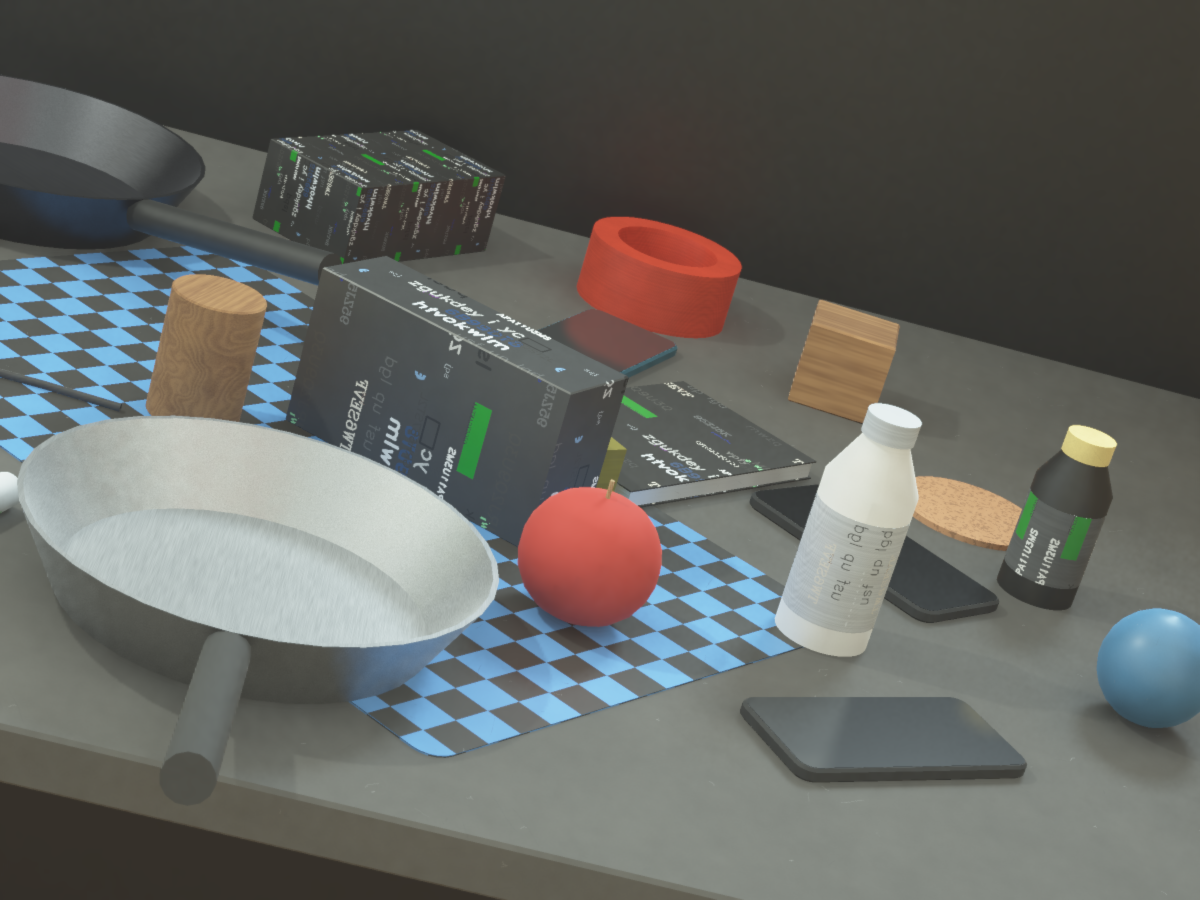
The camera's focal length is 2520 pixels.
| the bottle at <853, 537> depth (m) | 1.36 |
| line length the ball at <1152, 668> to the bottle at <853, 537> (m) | 0.18 |
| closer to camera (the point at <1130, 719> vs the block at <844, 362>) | point at <1130, 719> |
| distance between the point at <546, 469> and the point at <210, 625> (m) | 0.30 |
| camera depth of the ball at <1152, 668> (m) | 1.38 |
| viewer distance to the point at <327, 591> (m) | 1.28 |
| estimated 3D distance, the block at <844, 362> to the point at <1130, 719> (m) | 0.41 |
